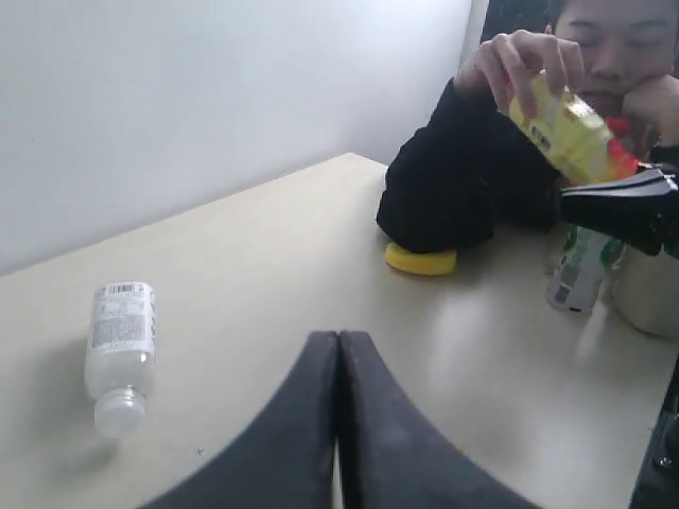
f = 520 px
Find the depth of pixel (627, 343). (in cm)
Around 65.6 cm.
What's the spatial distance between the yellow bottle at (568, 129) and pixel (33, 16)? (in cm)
Around 56.5 cm.
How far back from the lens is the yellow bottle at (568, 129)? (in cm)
Around 44.6 cm.
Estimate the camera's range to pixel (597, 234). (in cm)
Around 62.8 cm.
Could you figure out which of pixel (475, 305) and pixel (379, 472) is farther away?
Pixel (475, 305).
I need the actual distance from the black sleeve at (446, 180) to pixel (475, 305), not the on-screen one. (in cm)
Around 17.1 cm.
